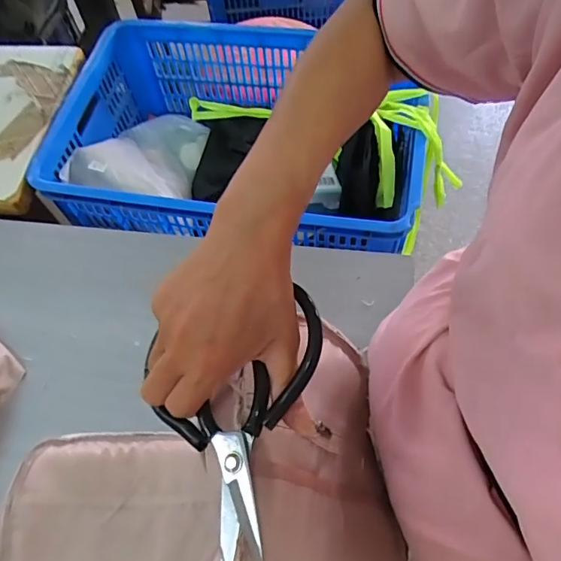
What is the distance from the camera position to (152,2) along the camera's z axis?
1.673m

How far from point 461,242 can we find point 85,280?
1195 mm

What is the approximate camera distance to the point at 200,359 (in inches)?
11.30

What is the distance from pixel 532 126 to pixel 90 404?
0.547m

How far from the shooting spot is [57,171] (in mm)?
783

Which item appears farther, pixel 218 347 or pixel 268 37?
pixel 268 37

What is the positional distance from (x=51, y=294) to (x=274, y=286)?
0.458m

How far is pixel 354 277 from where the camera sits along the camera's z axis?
634mm

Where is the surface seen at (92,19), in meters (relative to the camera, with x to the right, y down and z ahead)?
(-0.596, -0.825, 1.535)

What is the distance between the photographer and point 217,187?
2.799 ft

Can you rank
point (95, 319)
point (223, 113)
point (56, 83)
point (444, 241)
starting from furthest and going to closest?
point (444, 241), point (223, 113), point (56, 83), point (95, 319)

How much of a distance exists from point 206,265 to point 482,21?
20.7cm

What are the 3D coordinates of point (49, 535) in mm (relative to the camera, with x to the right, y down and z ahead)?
(-226, 249, 474)

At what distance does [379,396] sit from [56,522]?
34.5 cm

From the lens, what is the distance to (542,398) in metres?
0.234

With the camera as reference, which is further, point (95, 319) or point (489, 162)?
point (489, 162)

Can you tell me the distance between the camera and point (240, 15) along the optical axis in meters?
1.285

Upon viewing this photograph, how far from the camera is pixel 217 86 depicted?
0.979m

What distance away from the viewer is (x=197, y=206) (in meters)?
0.690

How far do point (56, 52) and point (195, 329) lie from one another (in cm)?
80.5

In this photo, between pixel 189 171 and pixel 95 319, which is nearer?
pixel 95 319

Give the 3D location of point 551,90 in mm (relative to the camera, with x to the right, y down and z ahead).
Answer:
(127, -89, 228)

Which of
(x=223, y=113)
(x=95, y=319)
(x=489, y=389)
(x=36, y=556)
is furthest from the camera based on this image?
(x=223, y=113)
